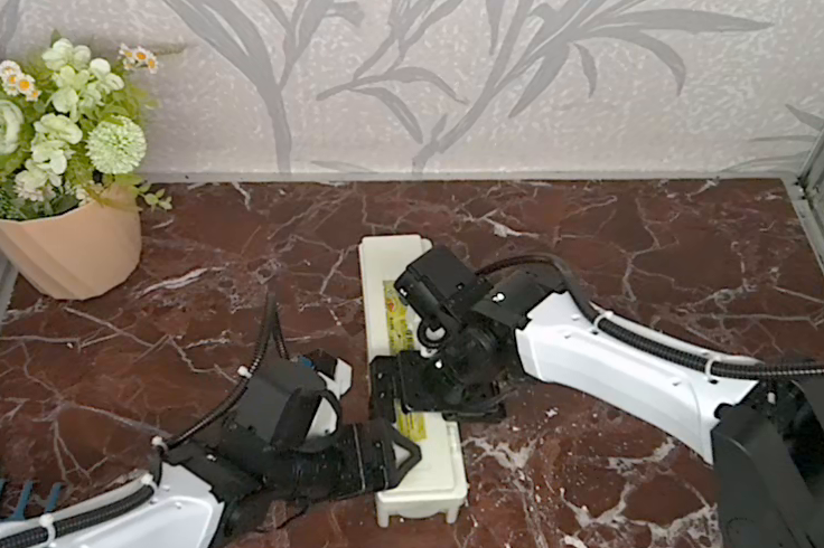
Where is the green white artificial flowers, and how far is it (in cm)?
(62, 134), 88.0 cm
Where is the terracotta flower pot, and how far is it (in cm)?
(92, 248), 97.0 cm
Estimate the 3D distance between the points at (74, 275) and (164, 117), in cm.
28.2
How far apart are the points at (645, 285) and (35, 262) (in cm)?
78.5
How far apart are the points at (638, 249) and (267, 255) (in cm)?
51.9
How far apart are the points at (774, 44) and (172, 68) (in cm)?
81.3
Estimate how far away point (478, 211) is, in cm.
119.7
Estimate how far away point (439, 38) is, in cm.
109.7
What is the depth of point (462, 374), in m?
0.760
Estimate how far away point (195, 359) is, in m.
1.044
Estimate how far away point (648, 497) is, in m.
0.920
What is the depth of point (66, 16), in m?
1.057
